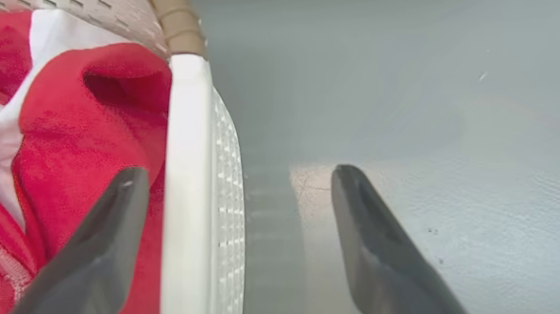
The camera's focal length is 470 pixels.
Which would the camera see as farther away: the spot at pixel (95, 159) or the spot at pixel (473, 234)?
The spot at pixel (473, 234).
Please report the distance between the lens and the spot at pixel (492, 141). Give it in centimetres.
About 25.8 cm.
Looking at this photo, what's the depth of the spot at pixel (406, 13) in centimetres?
About 27.9 cm.
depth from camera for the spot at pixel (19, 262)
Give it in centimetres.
About 18.6 cm.
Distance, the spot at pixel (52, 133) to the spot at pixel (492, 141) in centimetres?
About 21.6 cm.
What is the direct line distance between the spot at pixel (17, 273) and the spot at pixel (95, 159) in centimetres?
About 5.5 cm.
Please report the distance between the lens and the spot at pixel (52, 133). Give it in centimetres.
About 18.3 cm.
